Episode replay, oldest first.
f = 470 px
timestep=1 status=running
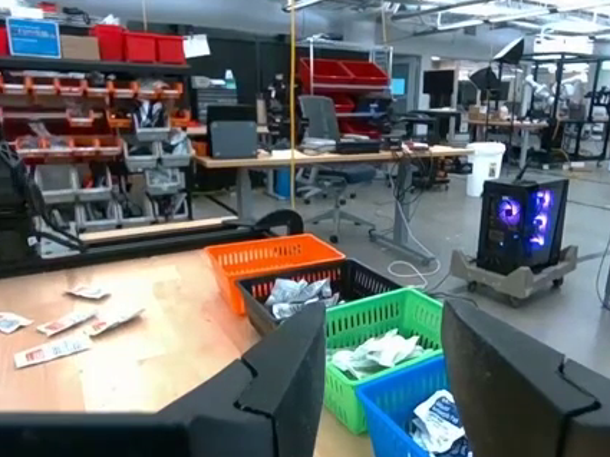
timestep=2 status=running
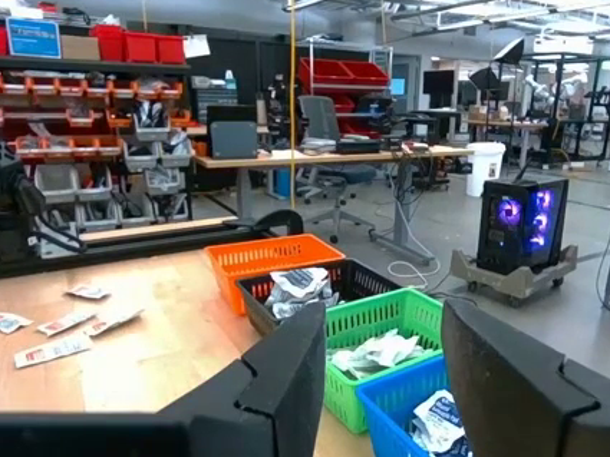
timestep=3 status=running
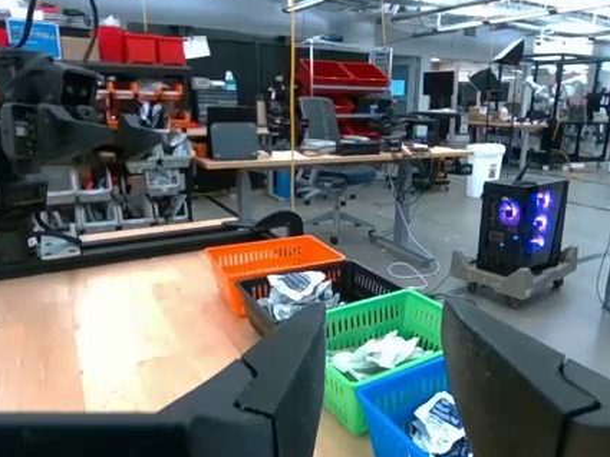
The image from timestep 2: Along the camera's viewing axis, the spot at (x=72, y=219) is 2.16 m out.
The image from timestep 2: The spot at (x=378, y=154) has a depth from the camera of 2.57 m.
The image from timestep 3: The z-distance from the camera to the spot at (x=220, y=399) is 0.06 m.
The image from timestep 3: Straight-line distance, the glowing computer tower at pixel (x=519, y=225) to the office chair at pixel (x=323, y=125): 1.43 m.
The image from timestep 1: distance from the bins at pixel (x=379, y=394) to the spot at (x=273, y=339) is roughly 0.26 m
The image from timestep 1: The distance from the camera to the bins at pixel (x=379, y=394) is 0.32 m.
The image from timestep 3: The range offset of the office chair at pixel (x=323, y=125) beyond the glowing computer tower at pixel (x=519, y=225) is 0.88 m.
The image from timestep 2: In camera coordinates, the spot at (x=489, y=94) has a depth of 4.59 m.
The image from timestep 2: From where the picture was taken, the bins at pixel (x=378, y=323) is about 0.46 m away.
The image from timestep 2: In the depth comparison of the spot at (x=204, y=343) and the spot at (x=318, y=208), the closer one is the spot at (x=204, y=343).
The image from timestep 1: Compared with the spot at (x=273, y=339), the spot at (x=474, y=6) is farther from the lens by 4.54 m.
